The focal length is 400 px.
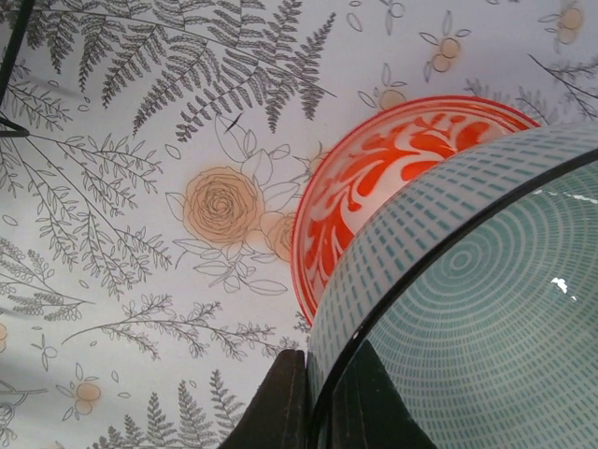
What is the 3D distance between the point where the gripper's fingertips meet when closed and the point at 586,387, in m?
0.092

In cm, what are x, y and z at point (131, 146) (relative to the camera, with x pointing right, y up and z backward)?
(-8.2, 3.8, -19.7)

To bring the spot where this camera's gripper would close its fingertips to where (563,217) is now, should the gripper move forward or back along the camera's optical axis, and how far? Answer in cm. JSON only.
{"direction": "forward", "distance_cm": 1.9}

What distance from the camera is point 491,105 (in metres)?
0.148

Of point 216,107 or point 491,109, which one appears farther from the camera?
point 216,107

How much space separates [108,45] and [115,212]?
0.079 metres

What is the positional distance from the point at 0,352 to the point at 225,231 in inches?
5.49

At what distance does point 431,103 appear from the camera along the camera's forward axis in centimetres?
14.3

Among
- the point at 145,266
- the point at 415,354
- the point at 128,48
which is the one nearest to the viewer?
the point at 415,354

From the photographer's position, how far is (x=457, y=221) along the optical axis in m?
0.067

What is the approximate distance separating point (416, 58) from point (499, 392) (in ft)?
0.492

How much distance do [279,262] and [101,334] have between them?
0.342 feet

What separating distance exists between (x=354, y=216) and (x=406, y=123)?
0.053 meters

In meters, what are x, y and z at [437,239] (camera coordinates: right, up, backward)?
(0.023, -0.003, -0.066)

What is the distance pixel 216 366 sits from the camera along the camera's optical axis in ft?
0.728

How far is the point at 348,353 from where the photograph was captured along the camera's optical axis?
70 millimetres

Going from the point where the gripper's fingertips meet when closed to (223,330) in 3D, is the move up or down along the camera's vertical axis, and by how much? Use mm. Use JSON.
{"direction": "down", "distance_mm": 23}

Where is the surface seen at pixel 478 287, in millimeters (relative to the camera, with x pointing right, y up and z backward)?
(60, -21, -133)

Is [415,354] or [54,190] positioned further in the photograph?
[54,190]

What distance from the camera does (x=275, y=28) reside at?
0.188m

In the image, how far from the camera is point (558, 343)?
0.127m

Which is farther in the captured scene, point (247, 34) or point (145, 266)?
point (145, 266)

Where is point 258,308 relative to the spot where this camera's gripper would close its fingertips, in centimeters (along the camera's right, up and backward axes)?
(-2.5, -1.0, -12.1)

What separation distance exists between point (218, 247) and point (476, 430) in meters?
0.140

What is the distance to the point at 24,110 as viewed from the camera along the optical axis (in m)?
0.192

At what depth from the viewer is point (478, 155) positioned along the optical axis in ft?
0.271

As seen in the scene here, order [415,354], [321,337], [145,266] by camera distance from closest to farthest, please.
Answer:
[321,337] < [415,354] < [145,266]
